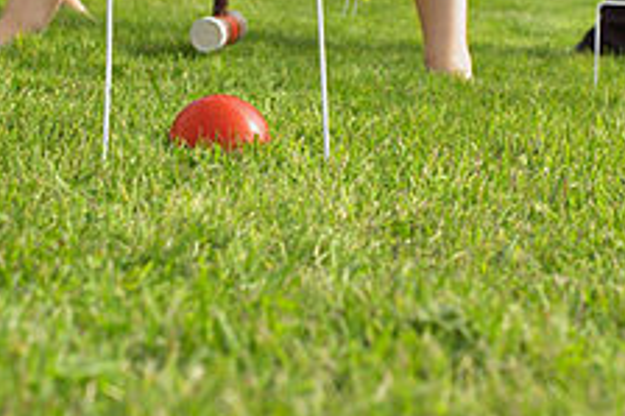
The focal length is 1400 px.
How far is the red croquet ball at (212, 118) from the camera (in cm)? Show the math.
Edge pixels: (168, 132), (269, 131)
Actual span ≈ 16.9 cm
Apparent span = √((269 - 168)² + (132 - 131)²) = 101 px
Depth = focal length × actual span / apparent span = 1400 × 16.9 / 101 = 234.3 cm
